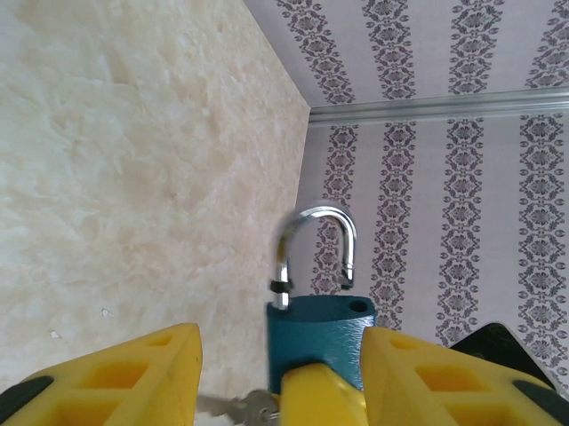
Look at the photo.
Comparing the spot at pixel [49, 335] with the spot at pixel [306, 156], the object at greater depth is the spot at pixel [306, 156].
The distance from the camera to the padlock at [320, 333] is 5 inches.
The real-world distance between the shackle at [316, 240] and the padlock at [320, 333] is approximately 28 inches.
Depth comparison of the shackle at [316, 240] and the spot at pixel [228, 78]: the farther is the shackle at [316, 240].
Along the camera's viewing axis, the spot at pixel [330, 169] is 34 inches out.
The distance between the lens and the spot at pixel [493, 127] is 28 inches.
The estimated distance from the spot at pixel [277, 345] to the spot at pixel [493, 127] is 31 inches.
